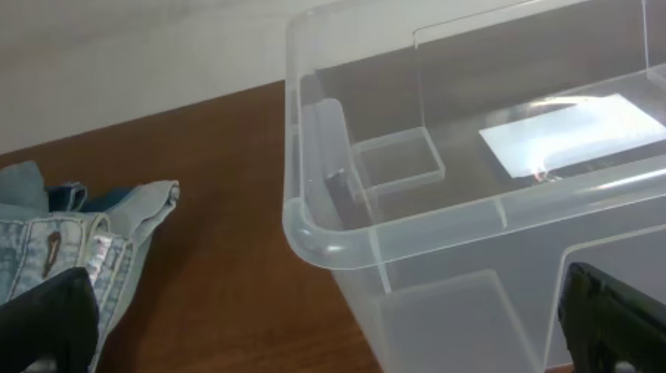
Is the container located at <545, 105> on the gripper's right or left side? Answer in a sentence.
The side of the gripper that the container located at <545, 105> is on is the right.
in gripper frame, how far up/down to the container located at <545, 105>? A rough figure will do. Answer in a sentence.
The TCP, moving up or down in the tool frame to center on the container located at <545, 105>, needs to go 10cm down.
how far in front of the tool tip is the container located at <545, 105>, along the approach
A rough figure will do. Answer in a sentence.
The along-axis distance from the fingertips to the container located at <545, 105> works out to 32cm.
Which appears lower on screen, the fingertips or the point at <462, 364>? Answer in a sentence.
The point at <462, 364> is lower in the 2D image.
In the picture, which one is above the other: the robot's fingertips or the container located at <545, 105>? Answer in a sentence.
In the picture, the container located at <545, 105> is above the robot's fingertips.
